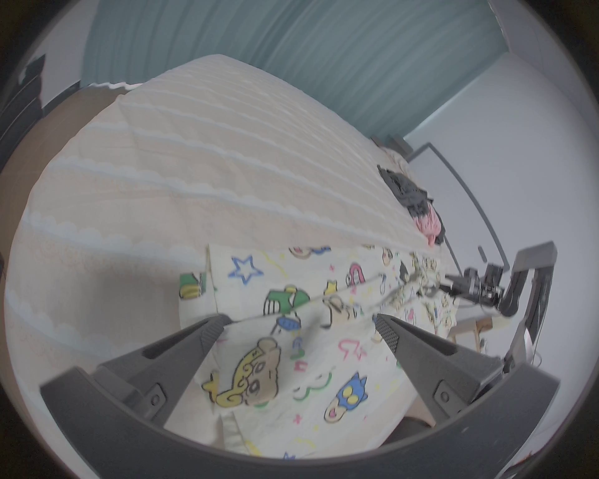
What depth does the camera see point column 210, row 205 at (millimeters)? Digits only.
148

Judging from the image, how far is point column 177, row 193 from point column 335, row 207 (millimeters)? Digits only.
230

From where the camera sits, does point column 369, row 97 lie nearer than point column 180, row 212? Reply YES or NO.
NO

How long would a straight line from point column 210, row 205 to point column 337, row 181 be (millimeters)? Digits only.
270

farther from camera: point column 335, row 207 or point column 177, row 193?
point column 335, row 207

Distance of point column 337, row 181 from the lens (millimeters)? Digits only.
334

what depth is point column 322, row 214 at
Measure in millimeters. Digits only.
243

